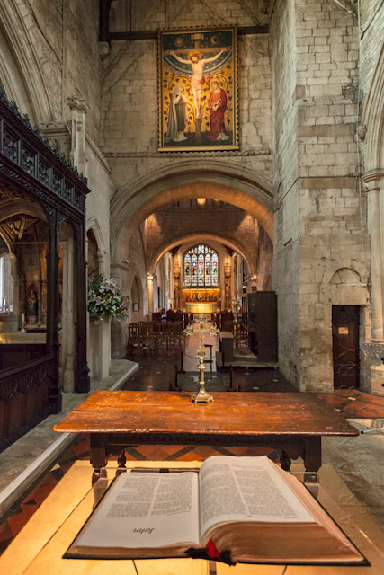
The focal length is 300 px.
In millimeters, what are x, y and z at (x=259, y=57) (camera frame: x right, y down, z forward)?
(1934, -6588, 8727)

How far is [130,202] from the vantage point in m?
8.98

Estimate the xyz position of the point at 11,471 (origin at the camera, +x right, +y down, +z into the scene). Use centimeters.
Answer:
(-170, 173, 287)

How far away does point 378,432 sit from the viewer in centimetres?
402

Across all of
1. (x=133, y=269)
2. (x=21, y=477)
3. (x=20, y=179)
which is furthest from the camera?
(x=133, y=269)

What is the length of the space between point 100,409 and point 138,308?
12217mm

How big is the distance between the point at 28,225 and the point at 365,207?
31.0 feet

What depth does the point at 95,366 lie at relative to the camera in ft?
20.9

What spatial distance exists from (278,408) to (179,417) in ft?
2.37

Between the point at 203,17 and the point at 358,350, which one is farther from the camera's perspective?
the point at 203,17

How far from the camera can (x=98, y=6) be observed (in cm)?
897

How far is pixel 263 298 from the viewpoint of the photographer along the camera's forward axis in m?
8.14

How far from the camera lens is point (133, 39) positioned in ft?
29.2

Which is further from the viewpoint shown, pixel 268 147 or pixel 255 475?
pixel 268 147

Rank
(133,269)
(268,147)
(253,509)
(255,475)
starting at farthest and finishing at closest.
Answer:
(133,269)
(268,147)
(255,475)
(253,509)

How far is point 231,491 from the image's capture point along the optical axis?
1.19m

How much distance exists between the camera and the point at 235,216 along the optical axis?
54.4 ft

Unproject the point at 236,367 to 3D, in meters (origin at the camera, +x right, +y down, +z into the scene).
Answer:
(1.16, 2.09, 8.00)

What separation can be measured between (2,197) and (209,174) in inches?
224

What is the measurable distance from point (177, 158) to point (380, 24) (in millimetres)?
5183

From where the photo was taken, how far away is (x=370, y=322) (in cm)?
611

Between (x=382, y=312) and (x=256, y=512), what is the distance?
6008 mm

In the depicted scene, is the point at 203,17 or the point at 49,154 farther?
the point at 203,17
